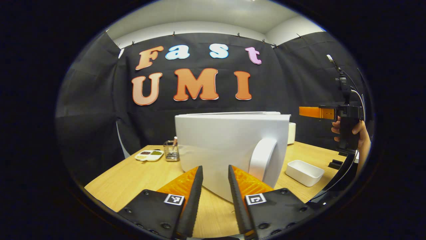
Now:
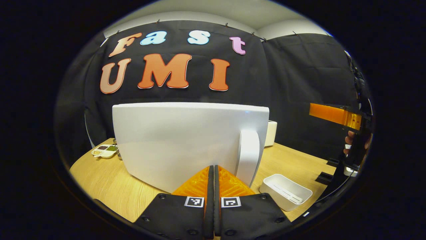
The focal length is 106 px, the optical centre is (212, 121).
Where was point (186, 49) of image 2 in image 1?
[210, 64]
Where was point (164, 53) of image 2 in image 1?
[192, 67]
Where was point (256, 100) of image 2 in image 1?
[277, 105]
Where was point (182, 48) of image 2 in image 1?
[207, 62]
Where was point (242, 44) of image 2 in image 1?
[257, 53]
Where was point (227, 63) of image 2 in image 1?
[248, 74]
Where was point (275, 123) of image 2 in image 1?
[294, 124]
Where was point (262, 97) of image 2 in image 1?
[281, 102]
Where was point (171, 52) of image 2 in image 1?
[198, 67]
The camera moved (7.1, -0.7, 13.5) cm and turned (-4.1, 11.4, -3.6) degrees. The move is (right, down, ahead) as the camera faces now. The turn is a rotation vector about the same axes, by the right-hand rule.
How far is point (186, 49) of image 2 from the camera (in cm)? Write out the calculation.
In image 1: (210, 64)
Lens distortion: too large to triangulate
Estimated depth ≈ 63.3 cm
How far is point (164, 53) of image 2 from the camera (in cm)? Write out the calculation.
In image 1: (192, 67)
Lens distortion: too large to triangulate
Estimated depth ≈ 58.4 cm
